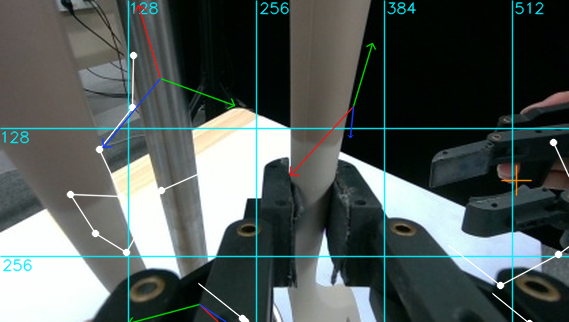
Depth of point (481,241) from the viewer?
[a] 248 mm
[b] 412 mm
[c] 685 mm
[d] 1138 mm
[b] 412 mm

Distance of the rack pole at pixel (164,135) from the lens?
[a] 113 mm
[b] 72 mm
[a] 113 mm

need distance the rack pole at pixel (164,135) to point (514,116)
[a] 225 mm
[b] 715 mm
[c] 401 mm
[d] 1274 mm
[a] 225 mm

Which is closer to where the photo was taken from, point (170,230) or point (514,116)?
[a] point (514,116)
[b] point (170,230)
[b] point (170,230)

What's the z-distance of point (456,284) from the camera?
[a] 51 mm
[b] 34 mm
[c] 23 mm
[a] 51 mm

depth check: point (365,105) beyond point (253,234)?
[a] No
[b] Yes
[b] Yes

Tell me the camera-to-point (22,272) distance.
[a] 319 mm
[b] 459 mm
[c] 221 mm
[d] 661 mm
[a] 319 mm

